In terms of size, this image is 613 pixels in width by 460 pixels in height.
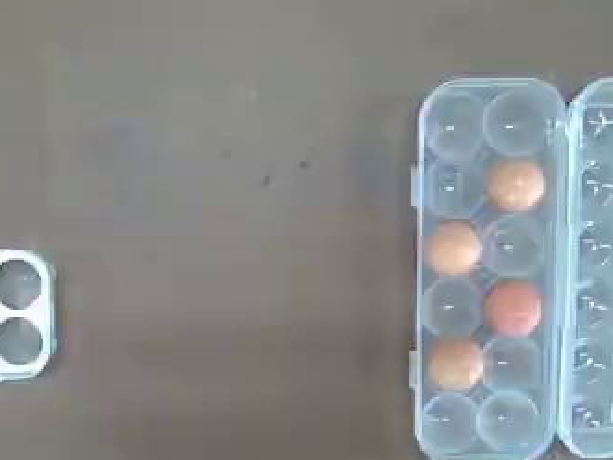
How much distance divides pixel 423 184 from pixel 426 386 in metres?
0.161

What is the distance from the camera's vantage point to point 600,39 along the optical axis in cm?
62.2

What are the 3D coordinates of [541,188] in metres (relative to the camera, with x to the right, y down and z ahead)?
(0.174, -0.029, 0.571)

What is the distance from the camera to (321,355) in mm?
602

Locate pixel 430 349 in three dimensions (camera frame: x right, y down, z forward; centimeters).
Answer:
(9.8, 9.7, 58.5)

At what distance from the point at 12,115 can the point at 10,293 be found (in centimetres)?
14.5

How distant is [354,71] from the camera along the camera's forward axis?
59.9 cm

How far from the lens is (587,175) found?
0.605 meters

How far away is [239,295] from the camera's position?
0.592 m

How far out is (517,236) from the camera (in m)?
0.599

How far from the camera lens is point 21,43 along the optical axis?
56.5 centimetres

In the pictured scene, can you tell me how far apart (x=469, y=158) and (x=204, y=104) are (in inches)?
8.38

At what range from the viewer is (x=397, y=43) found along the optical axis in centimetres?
60.2

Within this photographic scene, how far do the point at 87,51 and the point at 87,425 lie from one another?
1.014 ft

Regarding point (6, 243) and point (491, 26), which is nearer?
point (6, 243)

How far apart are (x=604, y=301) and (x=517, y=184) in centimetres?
13.4

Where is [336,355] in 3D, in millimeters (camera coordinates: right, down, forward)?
(24, 106, 604)

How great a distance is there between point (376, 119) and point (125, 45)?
21.1 centimetres

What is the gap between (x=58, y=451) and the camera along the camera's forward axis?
576 mm
